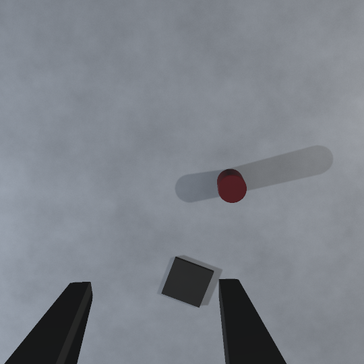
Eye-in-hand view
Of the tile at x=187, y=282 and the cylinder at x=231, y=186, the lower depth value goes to the cylinder.
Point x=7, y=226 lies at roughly 0.48 meters from the camera.
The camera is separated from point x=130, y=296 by 0.48 meters.
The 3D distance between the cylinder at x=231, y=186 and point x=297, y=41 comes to 0.17 meters.
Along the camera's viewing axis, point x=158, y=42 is 0.43 meters out.
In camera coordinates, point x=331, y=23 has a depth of 0.41 meters.
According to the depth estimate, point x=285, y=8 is 0.41 meters from the camera.
